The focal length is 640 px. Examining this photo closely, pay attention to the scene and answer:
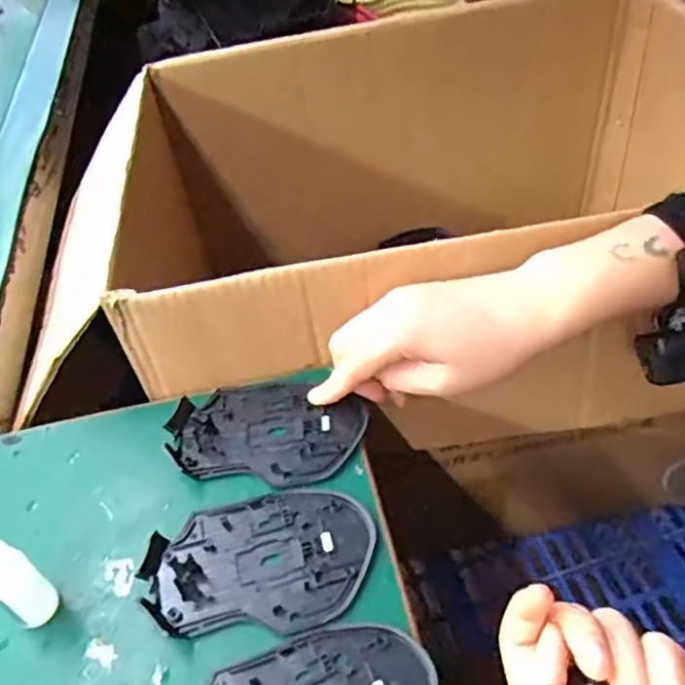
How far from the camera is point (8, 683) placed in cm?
30.3

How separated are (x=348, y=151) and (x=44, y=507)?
0.529m

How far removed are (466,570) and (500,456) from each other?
19.0cm

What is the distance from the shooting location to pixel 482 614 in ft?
2.113

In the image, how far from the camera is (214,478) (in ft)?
1.210

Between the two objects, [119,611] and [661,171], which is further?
[661,171]

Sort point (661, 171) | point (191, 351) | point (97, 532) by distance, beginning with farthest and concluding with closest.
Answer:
point (661, 171)
point (191, 351)
point (97, 532)

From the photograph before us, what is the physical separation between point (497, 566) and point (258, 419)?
40.5 centimetres

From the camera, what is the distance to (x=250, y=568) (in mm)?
329

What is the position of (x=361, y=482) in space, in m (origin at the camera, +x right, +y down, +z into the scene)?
(0.011, 0.078, 0.358)

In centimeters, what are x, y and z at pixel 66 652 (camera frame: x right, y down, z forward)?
(-13.4, 15.1, 31.2)

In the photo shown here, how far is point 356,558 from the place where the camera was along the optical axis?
326 millimetres

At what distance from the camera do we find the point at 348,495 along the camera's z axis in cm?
35.1

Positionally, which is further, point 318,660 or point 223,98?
point 223,98

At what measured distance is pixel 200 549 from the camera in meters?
0.337

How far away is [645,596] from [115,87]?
1254 mm

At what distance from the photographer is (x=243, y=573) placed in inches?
12.86

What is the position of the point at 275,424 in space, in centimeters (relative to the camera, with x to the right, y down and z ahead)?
(-4.0, 5.0, 38.9)

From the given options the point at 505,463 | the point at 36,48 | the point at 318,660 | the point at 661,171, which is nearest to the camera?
the point at 318,660

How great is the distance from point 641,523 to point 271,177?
0.561m

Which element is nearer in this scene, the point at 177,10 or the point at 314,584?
the point at 314,584

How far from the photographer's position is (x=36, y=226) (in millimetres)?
602

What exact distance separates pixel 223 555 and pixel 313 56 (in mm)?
506
